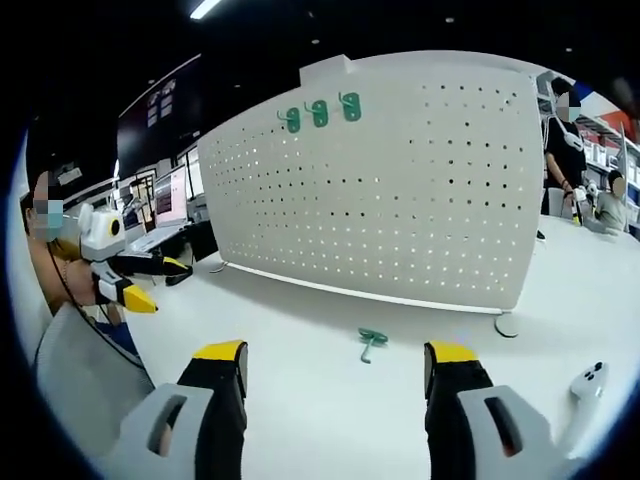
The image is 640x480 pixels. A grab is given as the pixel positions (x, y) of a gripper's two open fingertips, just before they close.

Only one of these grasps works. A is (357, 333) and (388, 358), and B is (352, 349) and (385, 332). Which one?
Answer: B

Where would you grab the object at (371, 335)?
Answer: [[356, 344], [387, 333]]

